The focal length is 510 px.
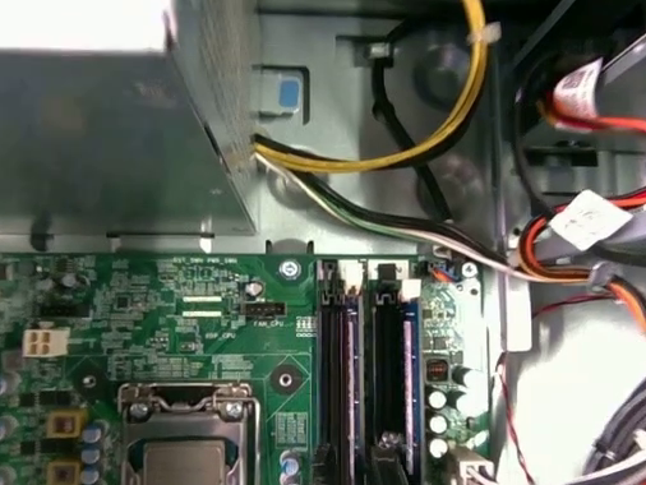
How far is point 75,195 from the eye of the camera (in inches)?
5.53

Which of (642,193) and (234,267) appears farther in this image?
(234,267)

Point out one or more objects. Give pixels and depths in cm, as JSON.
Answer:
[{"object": "CPU socket", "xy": [188, 466], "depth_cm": 18.4}, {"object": "green motherboard", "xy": [175, 300], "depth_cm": 19.8}]

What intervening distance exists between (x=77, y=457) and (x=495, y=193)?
0.199 metres

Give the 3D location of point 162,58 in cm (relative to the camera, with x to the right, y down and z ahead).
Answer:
(-2.0, -2.3, 6.5)

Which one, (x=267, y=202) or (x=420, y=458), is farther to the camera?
(x=267, y=202)

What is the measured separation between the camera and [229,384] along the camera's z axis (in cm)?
19.4

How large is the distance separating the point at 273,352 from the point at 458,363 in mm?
73

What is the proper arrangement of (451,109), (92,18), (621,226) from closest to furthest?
(92,18) < (621,226) < (451,109)

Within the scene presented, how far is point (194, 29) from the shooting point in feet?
0.256

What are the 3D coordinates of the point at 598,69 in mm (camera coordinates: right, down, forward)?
(83, -52, 153)

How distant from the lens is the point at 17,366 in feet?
0.619

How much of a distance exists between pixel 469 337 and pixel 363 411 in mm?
53

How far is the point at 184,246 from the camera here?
0.204 metres

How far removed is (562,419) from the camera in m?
0.215

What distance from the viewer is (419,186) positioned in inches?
8.66

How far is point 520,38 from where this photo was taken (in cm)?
22.6

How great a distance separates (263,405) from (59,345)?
0.081 metres
